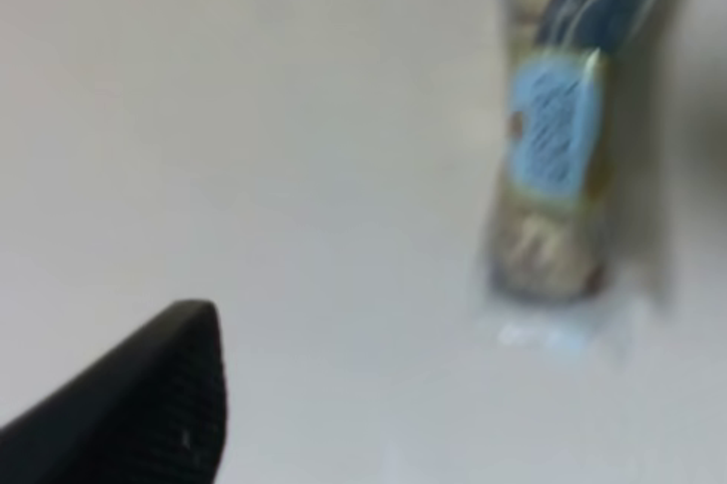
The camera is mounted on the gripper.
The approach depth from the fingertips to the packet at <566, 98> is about 3.7 inches.
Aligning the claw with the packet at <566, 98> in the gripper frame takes 0.7 inches right and 0.1 inches up.
